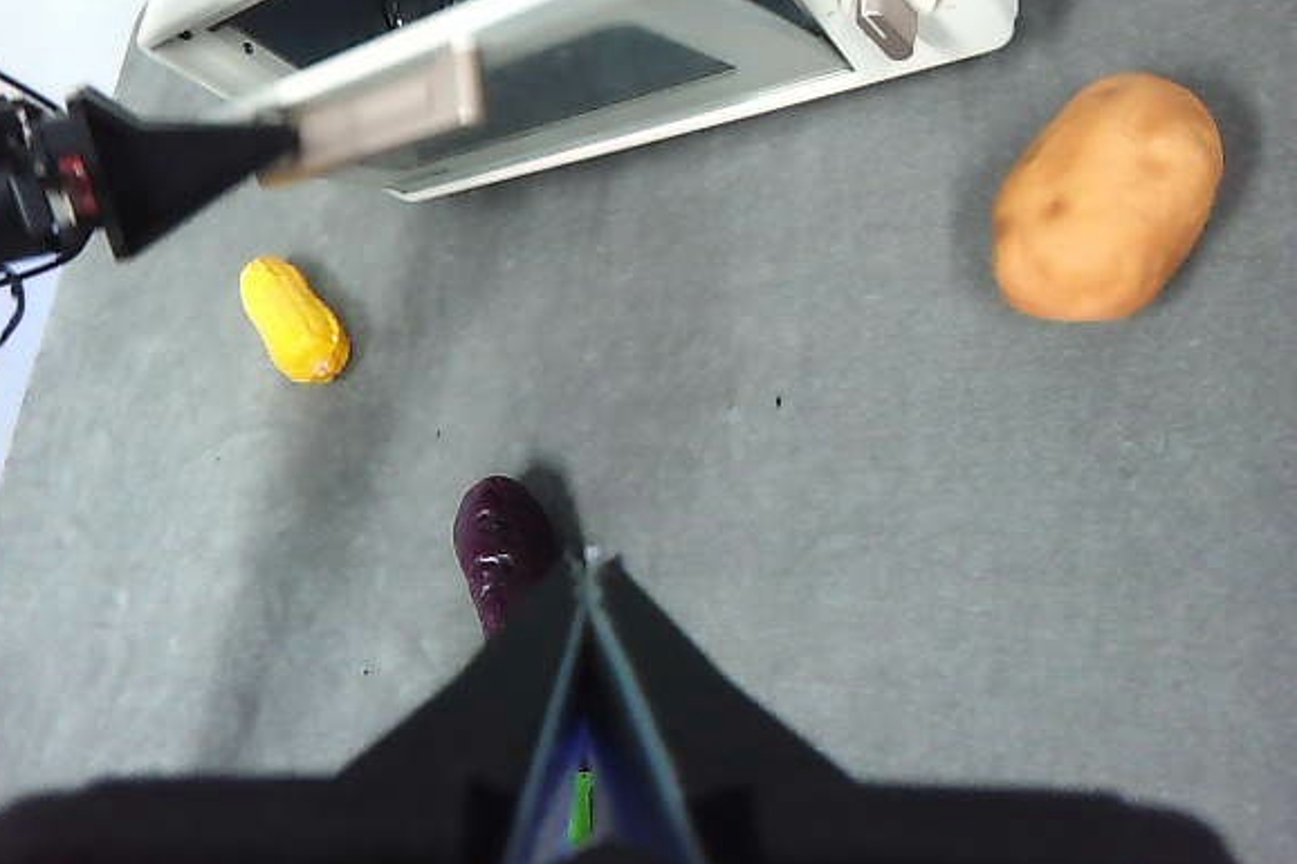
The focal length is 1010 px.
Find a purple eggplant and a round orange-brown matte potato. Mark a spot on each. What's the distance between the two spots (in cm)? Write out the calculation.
Purple eggplant: at (503, 548), depth ≈ 47.2 cm
Round orange-brown matte potato: at (1107, 194), depth ≈ 33.6 cm
Gap in the image plane ≈ 25.4 cm
Depth gap = 47.2 − 33.6 = 13.6 cm
Straight-line distance = √(gap in the image plane² + depth gap²) = √(25.4² + 13.6²) = 28.8 cm
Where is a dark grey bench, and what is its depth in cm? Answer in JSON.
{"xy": [829, 479], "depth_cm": 42.4}
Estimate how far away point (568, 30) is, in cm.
37.4
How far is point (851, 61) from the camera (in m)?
0.420
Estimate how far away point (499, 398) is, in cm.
55.5
